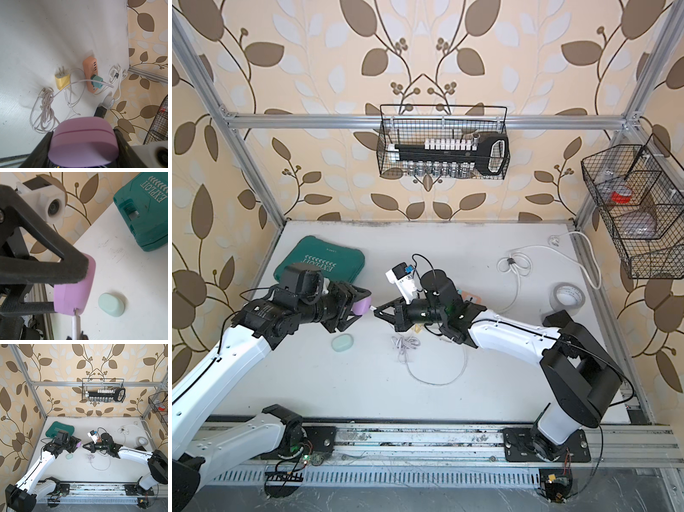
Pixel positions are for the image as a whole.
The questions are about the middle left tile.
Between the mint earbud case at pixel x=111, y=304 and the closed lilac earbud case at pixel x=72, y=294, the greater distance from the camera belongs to the mint earbud case.
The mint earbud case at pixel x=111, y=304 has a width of 0.04 meters.
